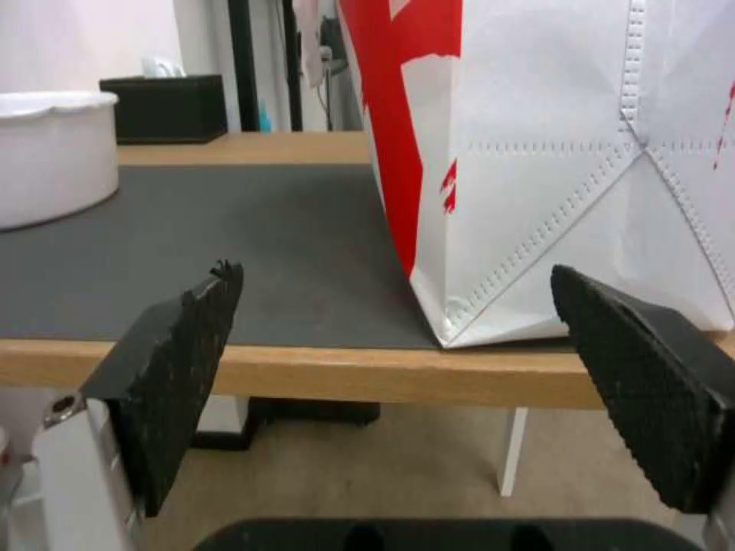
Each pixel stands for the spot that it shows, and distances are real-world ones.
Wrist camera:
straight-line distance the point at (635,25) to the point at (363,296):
223 millimetres.
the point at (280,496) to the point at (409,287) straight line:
927 millimetres.
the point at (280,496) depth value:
1072 millimetres.
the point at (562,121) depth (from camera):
220 millimetres.
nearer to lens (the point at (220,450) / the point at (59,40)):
The point at (59,40).
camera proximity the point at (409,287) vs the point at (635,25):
The point at (635,25).
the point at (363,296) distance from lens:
316 millimetres.
